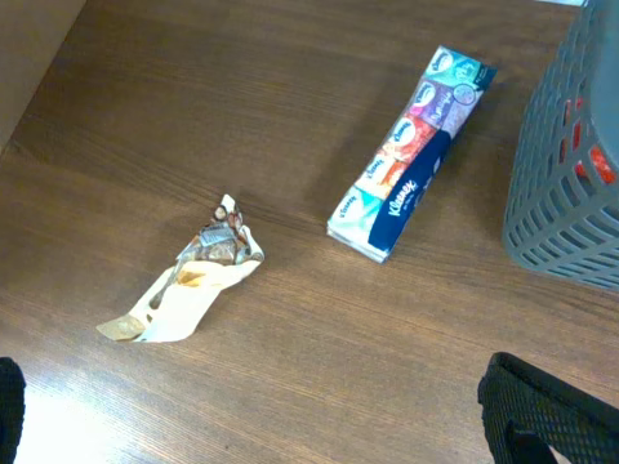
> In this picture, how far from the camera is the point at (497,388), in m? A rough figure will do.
Its depth is about 0.09m.
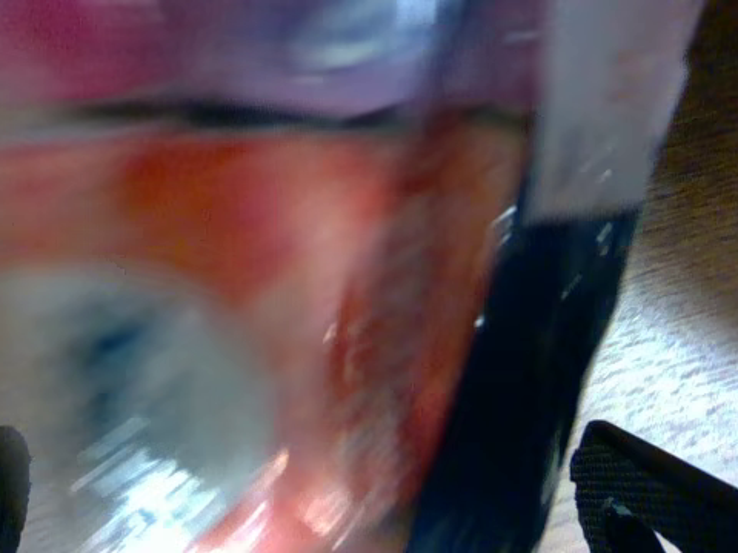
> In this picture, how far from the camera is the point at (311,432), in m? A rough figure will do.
Its depth is about 0.13m.
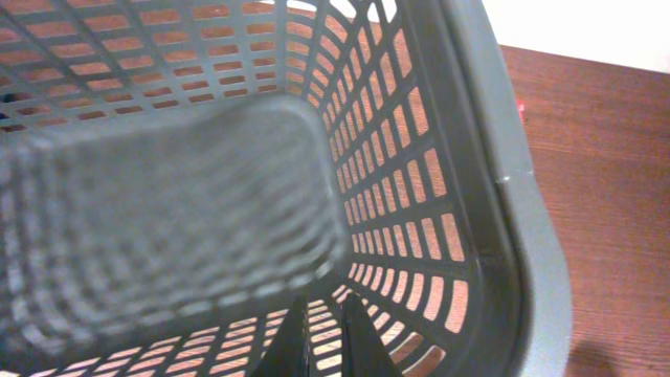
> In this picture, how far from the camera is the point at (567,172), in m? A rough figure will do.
Its depth is about 0.46m.
